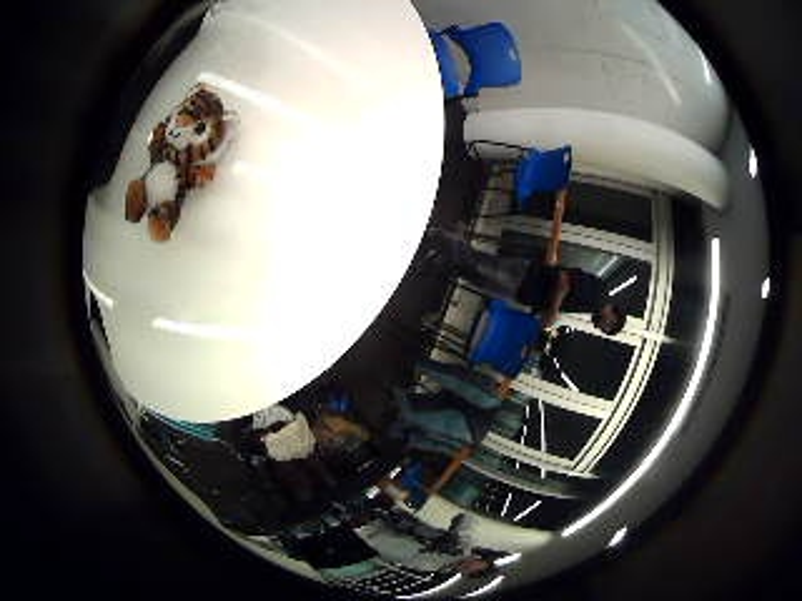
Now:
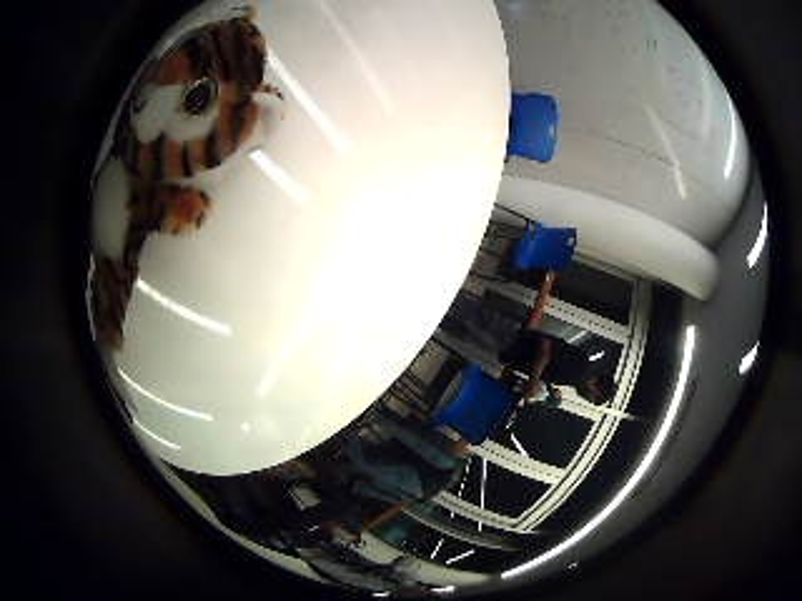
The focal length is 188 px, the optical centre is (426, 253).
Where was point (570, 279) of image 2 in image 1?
[587, 203]
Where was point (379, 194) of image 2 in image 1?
[311, 141]
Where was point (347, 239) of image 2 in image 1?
[296, 174]
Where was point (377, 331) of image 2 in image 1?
[346, 244]
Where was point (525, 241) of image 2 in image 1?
[522, 171]
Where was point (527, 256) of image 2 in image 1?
[526, 185]
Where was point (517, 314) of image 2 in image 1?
[538, 247]
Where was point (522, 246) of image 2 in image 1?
[520, 176]
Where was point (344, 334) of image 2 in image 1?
[316, 245]
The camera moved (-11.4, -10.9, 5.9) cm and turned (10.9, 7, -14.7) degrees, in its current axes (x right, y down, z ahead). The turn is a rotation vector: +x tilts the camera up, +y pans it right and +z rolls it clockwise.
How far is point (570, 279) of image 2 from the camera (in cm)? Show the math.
In image 1: (587, 203)
Lens distortion: too large to triangulate
Estimated depth ~ 244.0 cm
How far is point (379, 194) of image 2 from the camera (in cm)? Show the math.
In image 1: (311, 141)
Lens distortion: too large to triangulate
Estimated depth ~ 18.7 cm
